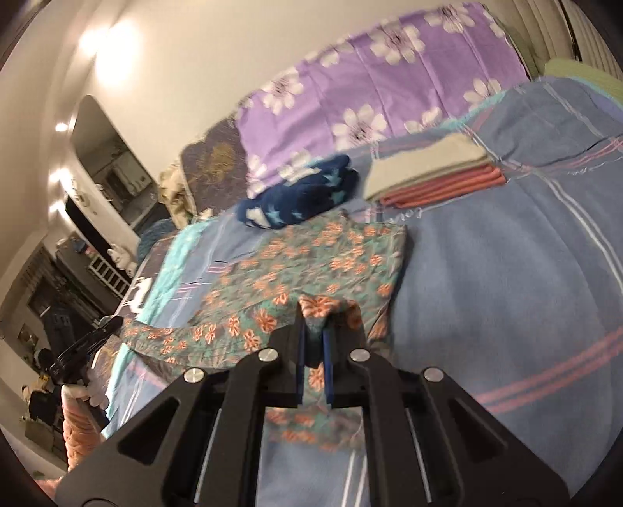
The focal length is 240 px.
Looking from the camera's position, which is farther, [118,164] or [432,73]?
[118,164]

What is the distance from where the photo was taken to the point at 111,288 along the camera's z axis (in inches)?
127.02

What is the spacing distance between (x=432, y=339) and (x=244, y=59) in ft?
4.754

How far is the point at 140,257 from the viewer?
1185 mm

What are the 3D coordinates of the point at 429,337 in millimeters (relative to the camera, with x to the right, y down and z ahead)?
(122, 93, 216)

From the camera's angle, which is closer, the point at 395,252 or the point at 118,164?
the point at 395,252

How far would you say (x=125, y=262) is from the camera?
102.88 inches

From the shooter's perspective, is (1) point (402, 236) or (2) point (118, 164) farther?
(2) point (118, 164)

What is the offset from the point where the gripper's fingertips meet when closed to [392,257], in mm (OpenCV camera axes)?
(105, -24, 176)

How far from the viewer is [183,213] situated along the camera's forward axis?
1398 mm

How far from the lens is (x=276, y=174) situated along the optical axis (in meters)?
1.105

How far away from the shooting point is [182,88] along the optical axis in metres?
1.127

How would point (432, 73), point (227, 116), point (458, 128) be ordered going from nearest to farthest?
point (458, 128), point (432, 73), point (227, 116)

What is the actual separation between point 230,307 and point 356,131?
848 mm

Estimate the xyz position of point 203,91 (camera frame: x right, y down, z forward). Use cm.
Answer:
(-66.7, -96.2, 112.4)

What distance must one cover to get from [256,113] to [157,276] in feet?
3.073

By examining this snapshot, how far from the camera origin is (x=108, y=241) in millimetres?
2663

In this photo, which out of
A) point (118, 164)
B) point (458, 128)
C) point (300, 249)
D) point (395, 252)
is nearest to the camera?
point (395, 252)

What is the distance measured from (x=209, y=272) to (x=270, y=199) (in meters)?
0.276

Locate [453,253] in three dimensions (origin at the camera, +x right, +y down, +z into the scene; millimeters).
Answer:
(178, 6, 266)

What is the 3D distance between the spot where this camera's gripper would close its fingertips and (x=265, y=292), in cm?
31.9

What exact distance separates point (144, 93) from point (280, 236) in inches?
68.84

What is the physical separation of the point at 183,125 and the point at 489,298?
69.92 inches

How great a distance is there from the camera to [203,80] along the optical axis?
107.6cm

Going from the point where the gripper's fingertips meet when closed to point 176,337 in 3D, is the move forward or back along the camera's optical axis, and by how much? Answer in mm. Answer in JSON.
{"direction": "forward", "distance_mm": 95}

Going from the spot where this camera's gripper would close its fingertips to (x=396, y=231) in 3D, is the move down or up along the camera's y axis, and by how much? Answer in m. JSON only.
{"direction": "up", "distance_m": 0.063}

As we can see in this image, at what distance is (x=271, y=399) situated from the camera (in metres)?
0.064
